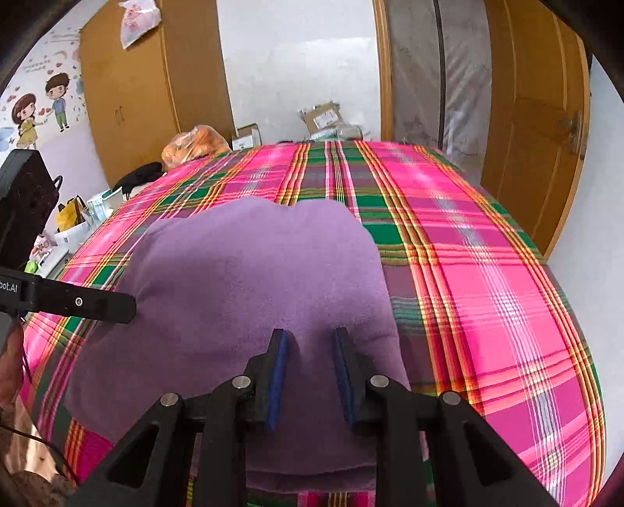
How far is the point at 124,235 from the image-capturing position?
1.017 feet

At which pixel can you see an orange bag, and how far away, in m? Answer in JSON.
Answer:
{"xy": [199, 142], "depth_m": 0.769}

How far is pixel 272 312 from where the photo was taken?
0.13 meters

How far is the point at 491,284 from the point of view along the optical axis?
16.9 cm

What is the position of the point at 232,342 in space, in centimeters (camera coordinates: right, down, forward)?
(-4.2, 3.7, 12.1)

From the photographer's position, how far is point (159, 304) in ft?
0.45

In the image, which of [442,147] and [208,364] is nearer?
[208,364]

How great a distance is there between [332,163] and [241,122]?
133.0 centimetres

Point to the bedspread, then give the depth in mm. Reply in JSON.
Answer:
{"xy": [487, 273], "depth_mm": 179}

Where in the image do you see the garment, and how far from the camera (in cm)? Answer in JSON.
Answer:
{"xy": [250, 280], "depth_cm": 14.5}

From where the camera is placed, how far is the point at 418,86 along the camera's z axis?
1.12 meters

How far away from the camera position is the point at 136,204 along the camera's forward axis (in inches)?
16.12

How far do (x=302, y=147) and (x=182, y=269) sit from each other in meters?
0.49

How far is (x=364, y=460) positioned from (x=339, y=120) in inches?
54.19

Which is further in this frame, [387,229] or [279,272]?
[387,229]

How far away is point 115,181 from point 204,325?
174.6 cm

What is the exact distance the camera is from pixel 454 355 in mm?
130

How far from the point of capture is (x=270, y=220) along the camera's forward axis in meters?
0.19

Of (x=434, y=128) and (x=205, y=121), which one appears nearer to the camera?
(x=205, y=121)

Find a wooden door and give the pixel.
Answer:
[538, 129]

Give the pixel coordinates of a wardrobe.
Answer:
(129, 89)

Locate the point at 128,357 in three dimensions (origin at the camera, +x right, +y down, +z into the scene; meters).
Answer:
(-0.117, 0.054, 0.115)
